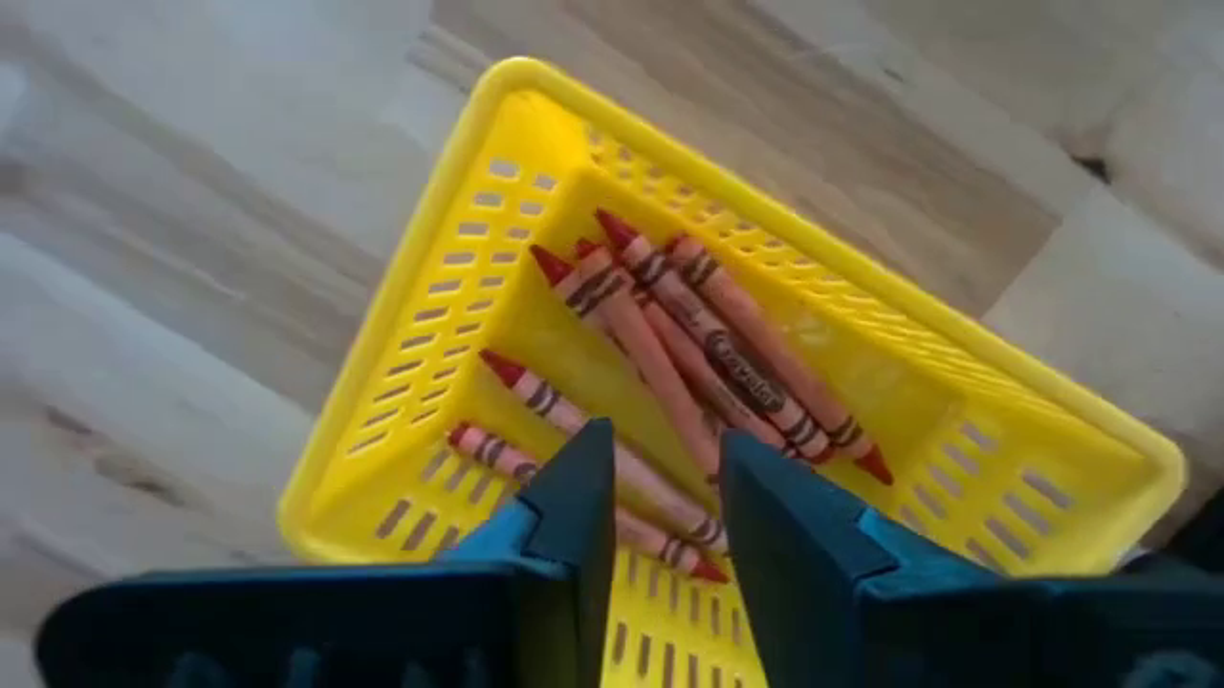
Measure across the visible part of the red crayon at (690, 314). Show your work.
True size ~ 9.1 cm
Endpoints: (596, 213), (825, 460)
Apparent size = sqrt((825 - 596)**2 + (460 - 213)**2) = 337 px
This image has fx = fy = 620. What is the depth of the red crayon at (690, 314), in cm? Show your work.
Depth = focal length * true size / apparent size = 620 * 9.1 / 337 = 16.7 cm
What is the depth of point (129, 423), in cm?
19.2
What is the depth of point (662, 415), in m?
0.18
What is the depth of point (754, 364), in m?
0.17
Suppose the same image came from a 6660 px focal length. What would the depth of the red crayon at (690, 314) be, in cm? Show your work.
Depth = focal length * true size / apparent size = 6660 * 9.1 / 337 = 179.8 cm
